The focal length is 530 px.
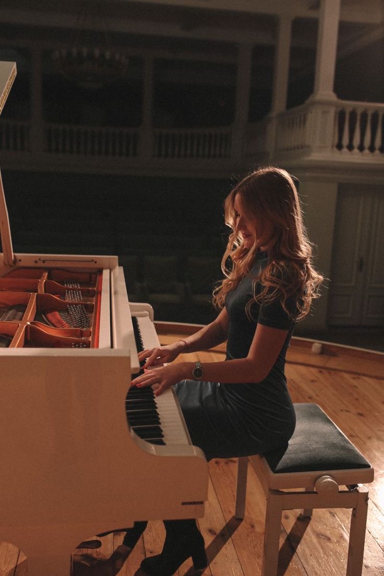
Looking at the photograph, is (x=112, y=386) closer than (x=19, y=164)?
Yes

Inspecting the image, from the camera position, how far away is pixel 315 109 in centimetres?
645

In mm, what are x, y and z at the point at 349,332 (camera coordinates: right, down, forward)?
(2081, 588, 6992)

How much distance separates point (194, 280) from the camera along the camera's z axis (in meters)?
6.59

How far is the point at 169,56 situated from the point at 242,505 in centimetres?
742

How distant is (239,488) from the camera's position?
2.12 m

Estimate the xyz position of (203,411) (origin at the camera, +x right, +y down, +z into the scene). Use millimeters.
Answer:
(37, 386, 1654)

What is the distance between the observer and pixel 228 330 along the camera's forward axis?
1.76 m

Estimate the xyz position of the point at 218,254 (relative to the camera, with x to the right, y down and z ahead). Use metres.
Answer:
(0.36, -0.45, 7.10)

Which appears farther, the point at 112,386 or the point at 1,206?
the point at 1,206

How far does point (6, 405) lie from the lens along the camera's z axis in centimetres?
116

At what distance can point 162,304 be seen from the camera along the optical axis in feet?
21.2

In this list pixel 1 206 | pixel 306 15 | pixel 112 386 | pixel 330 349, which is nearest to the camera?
pixel 112 386

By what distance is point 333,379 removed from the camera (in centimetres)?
392

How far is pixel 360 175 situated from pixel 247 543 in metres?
5.48

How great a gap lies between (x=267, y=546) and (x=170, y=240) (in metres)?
5.85

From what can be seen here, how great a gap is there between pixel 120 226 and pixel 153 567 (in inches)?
247

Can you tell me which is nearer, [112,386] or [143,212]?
[112,386]

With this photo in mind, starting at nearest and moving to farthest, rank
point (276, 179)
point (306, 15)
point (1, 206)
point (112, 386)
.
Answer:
point (112, 386)
point (276, 179)
point (1, 206)
point (306, 15)

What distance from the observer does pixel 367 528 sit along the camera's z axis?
6.95 ft

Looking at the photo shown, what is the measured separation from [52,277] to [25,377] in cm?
153

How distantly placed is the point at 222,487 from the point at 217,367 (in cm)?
110

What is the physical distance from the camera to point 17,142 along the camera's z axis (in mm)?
7398
